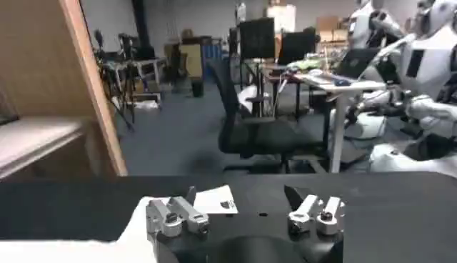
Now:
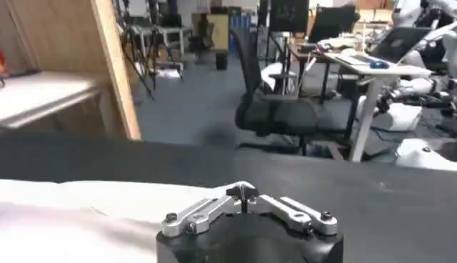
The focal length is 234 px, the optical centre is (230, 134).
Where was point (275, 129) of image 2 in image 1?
[258, 151]
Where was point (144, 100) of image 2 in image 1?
[125, 134]
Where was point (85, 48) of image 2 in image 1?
[66, 91]
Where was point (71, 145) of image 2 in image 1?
[72, 189]
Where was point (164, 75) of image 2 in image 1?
[142, 107]
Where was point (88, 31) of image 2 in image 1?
[68, 75]
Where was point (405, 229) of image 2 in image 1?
[373, 225]
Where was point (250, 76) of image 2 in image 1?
[229, 102]
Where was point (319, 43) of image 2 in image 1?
[288, 66]
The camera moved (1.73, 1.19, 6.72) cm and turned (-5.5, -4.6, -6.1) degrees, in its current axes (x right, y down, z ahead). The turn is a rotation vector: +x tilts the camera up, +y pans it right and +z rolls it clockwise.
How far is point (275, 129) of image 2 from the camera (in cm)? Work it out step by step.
In image 1: (258, 151)
Lens distortion: small
With the camera's turn undone = (258, 151) rotated by (5.5, 4.6, 6.1) degrees = (276, 133)
Disparity in y = 133 - 129 = 4 px, too small to triangulate
Estimated depth ~ 144.9 cm
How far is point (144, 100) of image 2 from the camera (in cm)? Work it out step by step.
In image 1: (125, 134)
Lens distortion: small
With the camera's turn undone = (125, 134) rotated by (5.5, 4.6, 6.1) degrees = (148, 102)
Disparity in x = 148 - 144 = 4 px, too small to triangulate
Estimated depth ~ 337.3 cm
